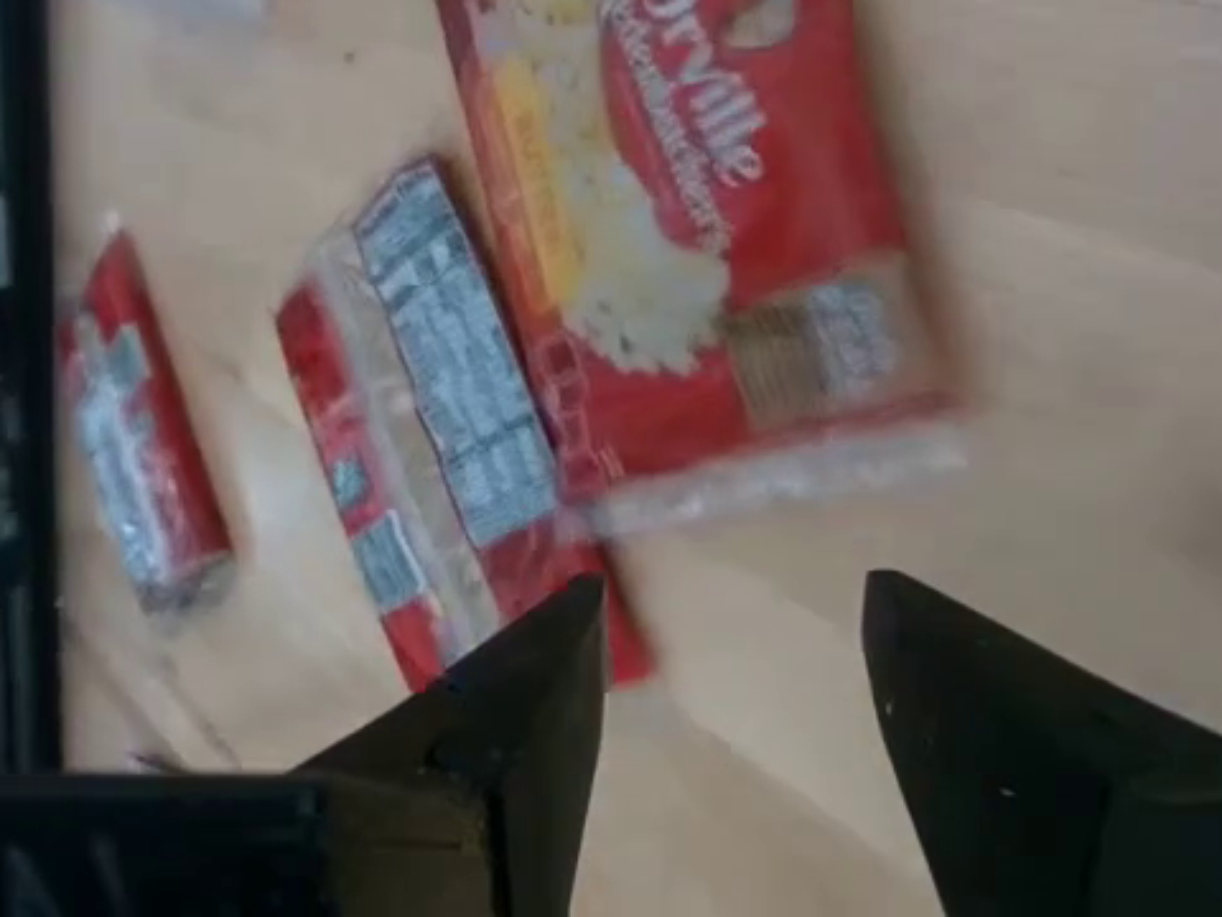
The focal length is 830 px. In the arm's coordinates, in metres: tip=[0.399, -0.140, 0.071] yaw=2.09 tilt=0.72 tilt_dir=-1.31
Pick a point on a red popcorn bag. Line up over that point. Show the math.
Red popcorn bag: pixel (120, 385)
Spot straight below the gripper: (947, 502)
Gap right in the image ≈ -0.380 m
Gap up in the image ≈ 0.002 m
Image right, in the arm's axes = (cos(yaw), sin(yaw)) = (cos(2.09), sin(2.09)) = (-0.496, 0.868)
Image up, in the arm's axes = (-sin(yaw), cos(yaw)) = (-0.868, -0.496)
Move = gap right · image right + gap up · image up = -0.380 · (-0.496, 0.868) + 0.002 · (-0.868, -0.496) = (0.187, -0.331) m
Goal = tip + move = (0.399, -0.140) + (0.187, -0.331) = (0.586, -0.471) m
Distance to move = √(0.187² + (-0.331)²) = 0.380 m
Lined up already (within 0.02 m)? 0.380 ≥ 0.02, so no
